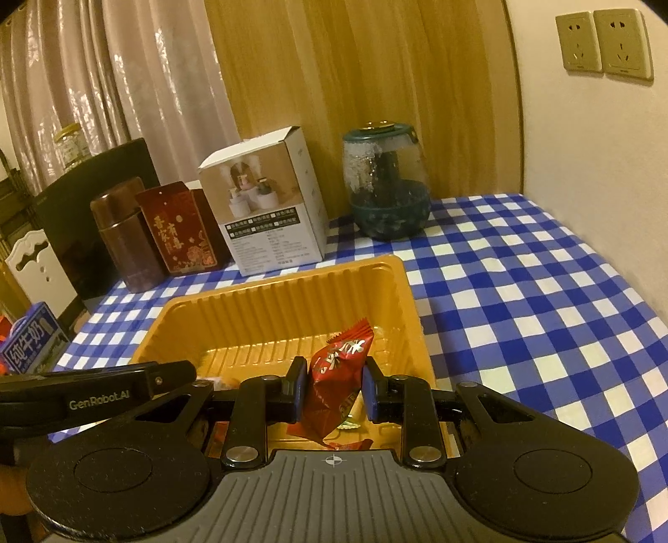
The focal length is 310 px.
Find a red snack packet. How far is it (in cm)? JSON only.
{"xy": [338, 368], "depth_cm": 12.9}
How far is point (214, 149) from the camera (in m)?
1.289
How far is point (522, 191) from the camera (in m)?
0.521
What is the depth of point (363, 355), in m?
0.131
